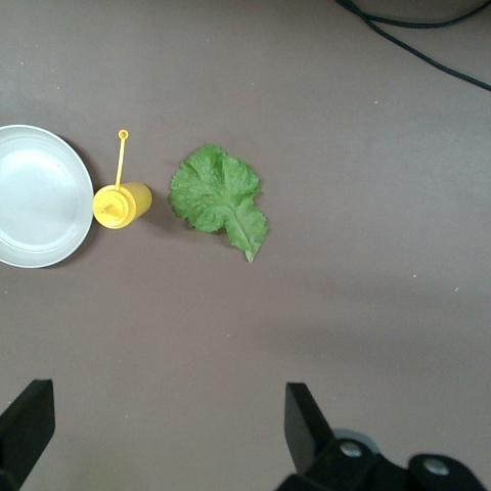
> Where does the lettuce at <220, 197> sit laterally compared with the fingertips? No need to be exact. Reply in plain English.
For the fingers to line up with the lettuce at <220, 197>, the hand should shift 0.04 m to the right.
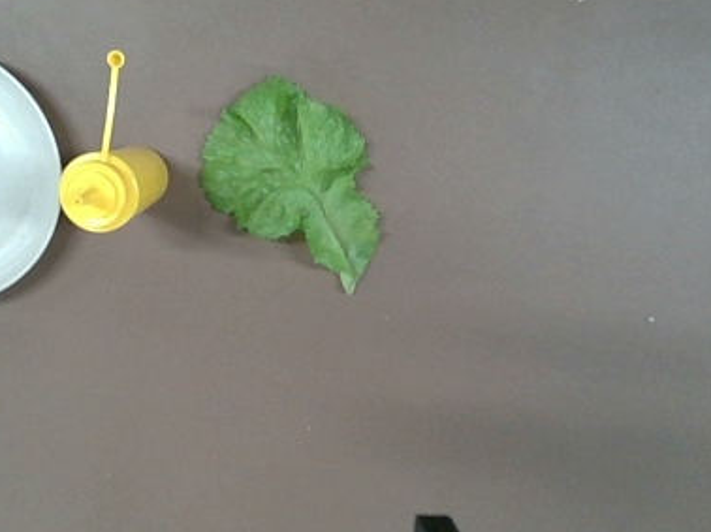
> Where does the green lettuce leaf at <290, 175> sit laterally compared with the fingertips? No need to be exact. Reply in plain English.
For the fingers to line up with the green lettuce leaf at <290, 175>, the hand should shift 0.04 m to the right.
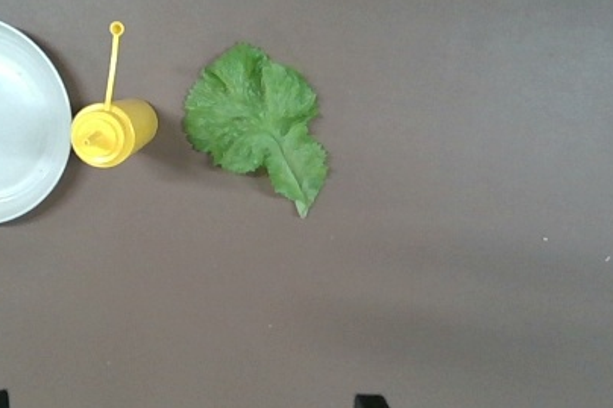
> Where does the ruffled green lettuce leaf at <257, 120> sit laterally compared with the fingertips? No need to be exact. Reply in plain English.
For the fingers to line up with the ruffled green lettuce leaf at <257, 120>, the hand should shift 0.04 m to the right.
